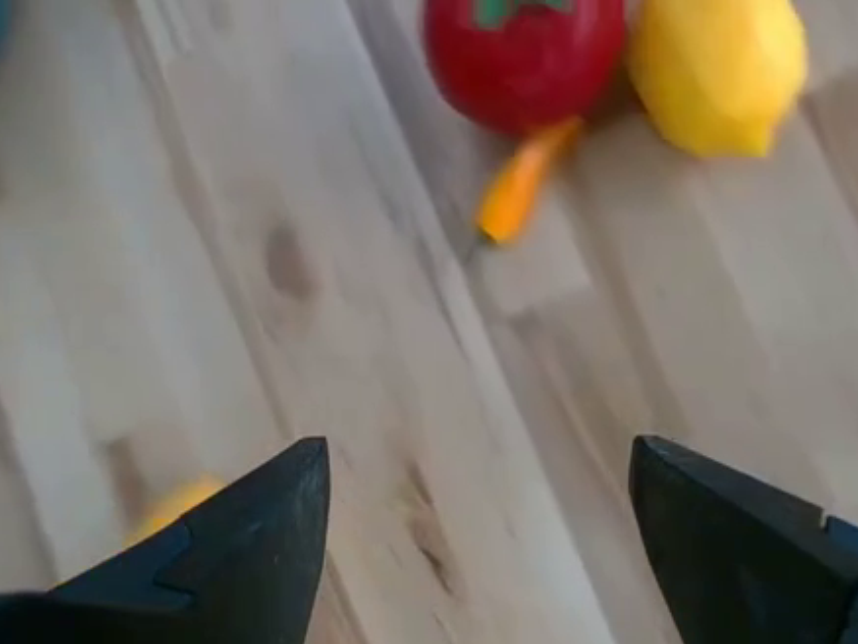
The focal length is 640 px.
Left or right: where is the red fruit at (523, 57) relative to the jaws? right
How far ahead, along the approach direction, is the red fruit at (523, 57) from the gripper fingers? 10.9 centimetres
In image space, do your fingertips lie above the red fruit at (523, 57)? no
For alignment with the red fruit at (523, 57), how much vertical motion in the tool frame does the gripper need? up: 7.2 centimetres
